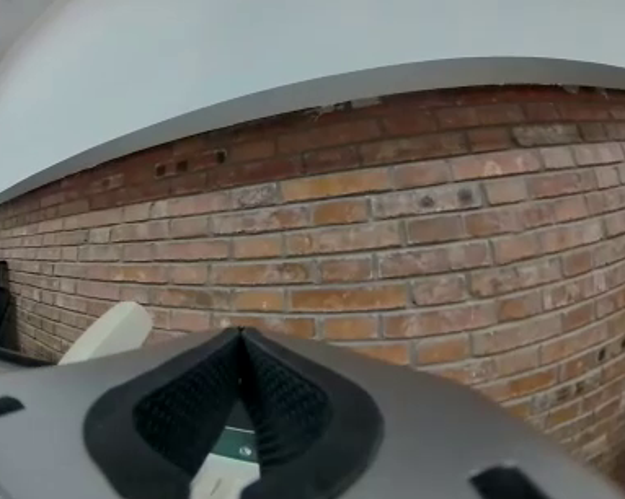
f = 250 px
Measured from the camera, the point at x=343, y=256 is 51.9 centimeters away.
Relative to the camera, the point at x=195, y=121 sits at a depth of 45.2 centimeters.
The camera depth at the point at x=257, y=7 is 39.0 centimeters.
The depth of the point at x=245, y=167 is 54.8 centimeters.
The estimated distance from the point at x=245, y=167 to the point at x=168, y=44 is 38.9 centimeters.
The depth of the point at x=168, y=44 is 41.4 centimeters.
distance from the point at x=257, y=7 to the point at x=195, y=121 is roughly 31.1 centimeters
